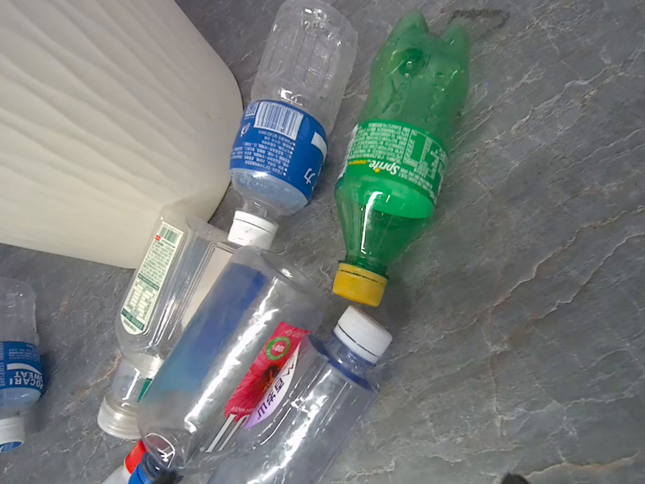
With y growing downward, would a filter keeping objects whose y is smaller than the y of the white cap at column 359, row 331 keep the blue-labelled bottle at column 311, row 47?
Yes.
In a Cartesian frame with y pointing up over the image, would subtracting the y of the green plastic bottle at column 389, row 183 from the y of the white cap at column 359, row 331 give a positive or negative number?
Negative.
